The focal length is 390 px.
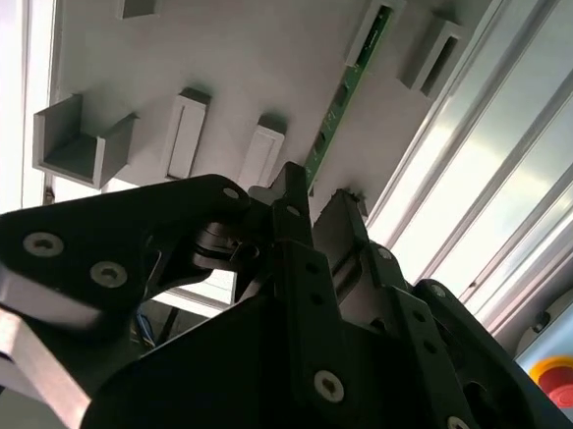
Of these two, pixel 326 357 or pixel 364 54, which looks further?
pixel 364 54

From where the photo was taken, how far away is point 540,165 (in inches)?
9.54

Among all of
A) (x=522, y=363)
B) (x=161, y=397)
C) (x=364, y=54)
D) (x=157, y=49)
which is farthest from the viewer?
(x=522, y=363)

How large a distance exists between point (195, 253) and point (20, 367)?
1.87 inches

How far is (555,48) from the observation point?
0.682 feet

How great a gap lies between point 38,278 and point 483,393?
100mm

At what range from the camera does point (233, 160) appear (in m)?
0.244

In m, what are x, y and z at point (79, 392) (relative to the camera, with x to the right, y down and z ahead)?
(-0.033, 0.028, 0.061)

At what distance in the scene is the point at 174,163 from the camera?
0.240m

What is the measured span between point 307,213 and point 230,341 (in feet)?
0.188

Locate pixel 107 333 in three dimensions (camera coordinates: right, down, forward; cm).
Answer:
(-3.1, 2.1, 6.8)

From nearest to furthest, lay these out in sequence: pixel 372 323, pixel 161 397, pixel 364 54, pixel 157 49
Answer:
pixel 161 397 → pixel 372 323 → pixel 364 54 → pixel 157 49

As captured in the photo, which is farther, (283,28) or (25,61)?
(25,61)

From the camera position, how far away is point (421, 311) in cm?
9.7

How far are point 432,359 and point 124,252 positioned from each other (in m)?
0.067

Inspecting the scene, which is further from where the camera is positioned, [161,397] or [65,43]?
[65,43]

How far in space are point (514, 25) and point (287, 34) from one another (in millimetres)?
120

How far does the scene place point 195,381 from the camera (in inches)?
2.49

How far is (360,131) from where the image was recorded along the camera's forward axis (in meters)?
0.231

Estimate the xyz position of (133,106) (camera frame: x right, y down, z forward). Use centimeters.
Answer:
(-9.1, -6.4, 23.1)

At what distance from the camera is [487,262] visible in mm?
284

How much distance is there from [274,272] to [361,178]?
16.6 cm

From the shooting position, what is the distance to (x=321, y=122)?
0.752 ft
